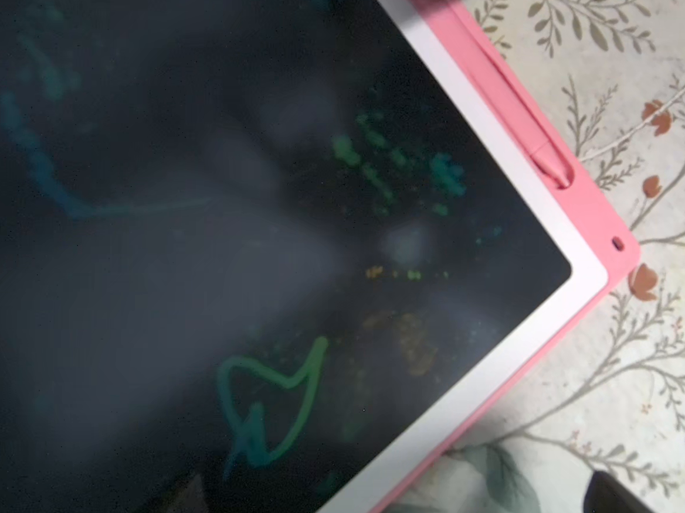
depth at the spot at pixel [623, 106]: 13 cm
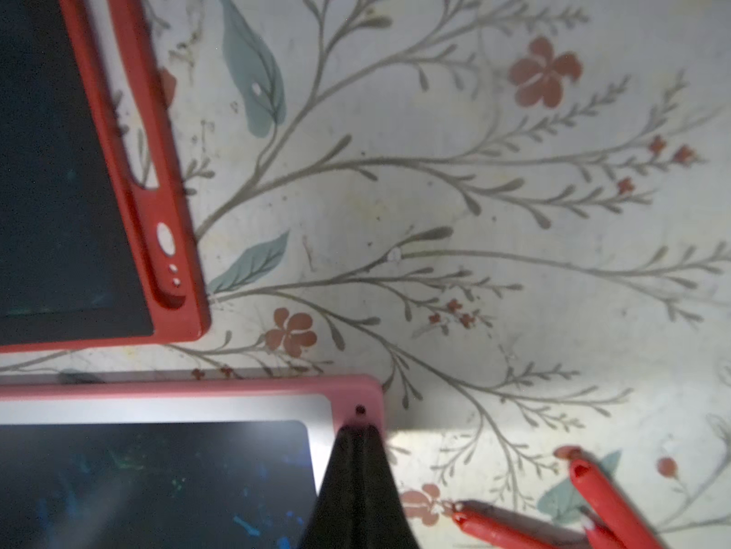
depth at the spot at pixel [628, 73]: 7 cm
